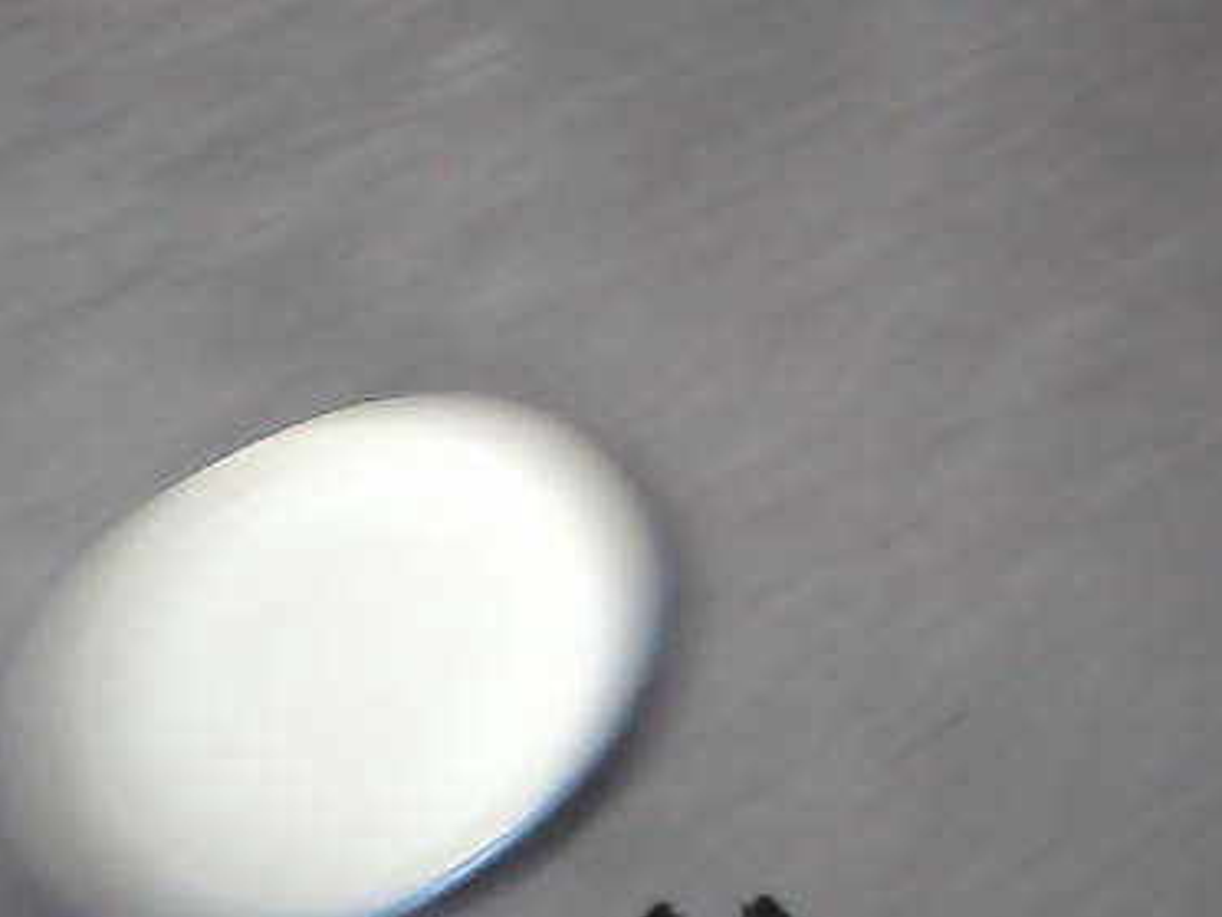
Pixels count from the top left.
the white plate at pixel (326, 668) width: 0.25 metres
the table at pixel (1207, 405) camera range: 0.54 metres
